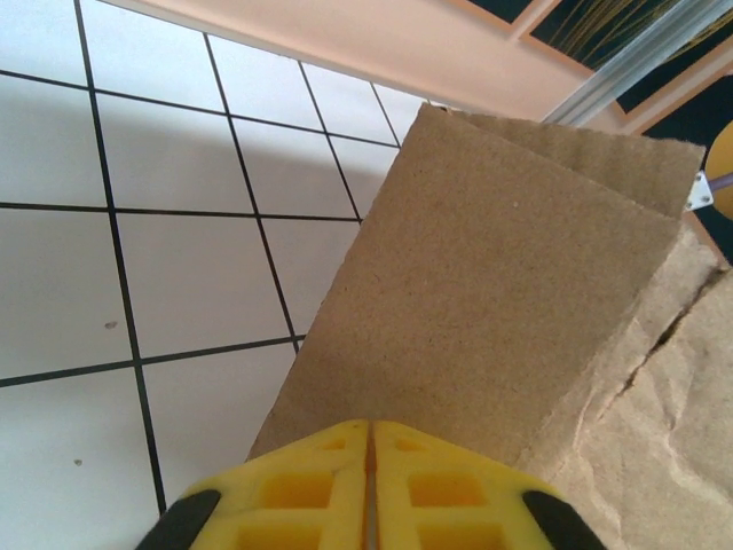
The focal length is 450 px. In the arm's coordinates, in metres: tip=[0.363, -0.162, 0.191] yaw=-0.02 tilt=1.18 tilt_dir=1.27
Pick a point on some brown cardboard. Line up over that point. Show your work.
Brown cardboard: at (491, 297)
Going straight down, the gripper lands at: (156, 535)
Offset right in the picture: about 0.006 m
Offset up in the picture: about 0.021 m
Picture right, in the arm's axes = (cos(yaw), sin(yaw)) = (cos(-0.02), sin(-0.02)) = (1.000, -0.020)
Picture up, in the arm's axes = (-sin(yaw), cos(yaw)) = (0.020, 1.000)
Move = offset right * picture right + offset up * picture up = 0.006 * (1.000, -0.020) + 0.021 * (0.020, 1.000) = (0.006, 0.021) m
Target = tip + move = (0.363, -0.162) + (0.006, 0.021) = (0.369, -0.141) m
Length of the move = sqrt(0.006^2 + 0.021^2) = 0.022 m
Lined up before the move (within 0.02 m)? 0.022 >= 0.02, so no
